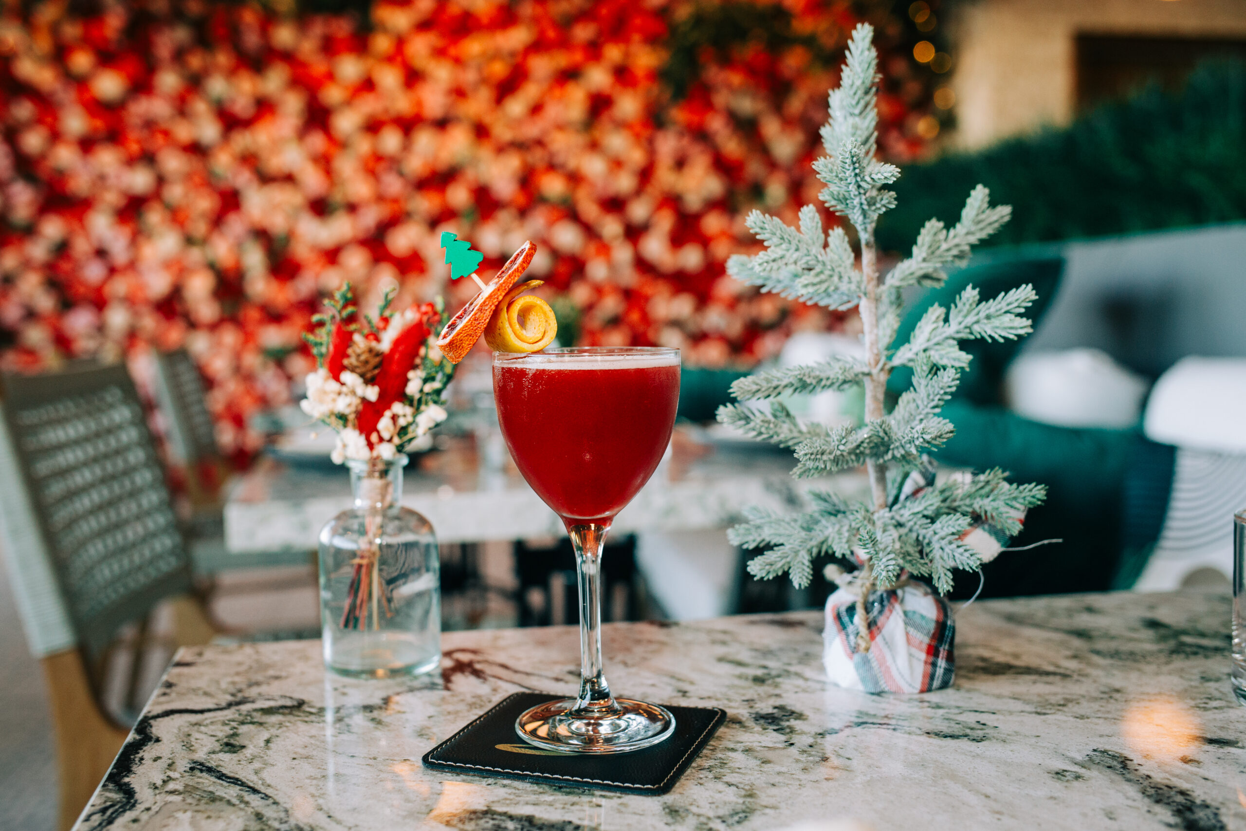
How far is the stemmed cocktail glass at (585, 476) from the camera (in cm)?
56.2
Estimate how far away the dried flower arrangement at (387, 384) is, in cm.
70.3
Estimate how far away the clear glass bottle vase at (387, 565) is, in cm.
70.7
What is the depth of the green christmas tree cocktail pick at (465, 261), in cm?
58.6
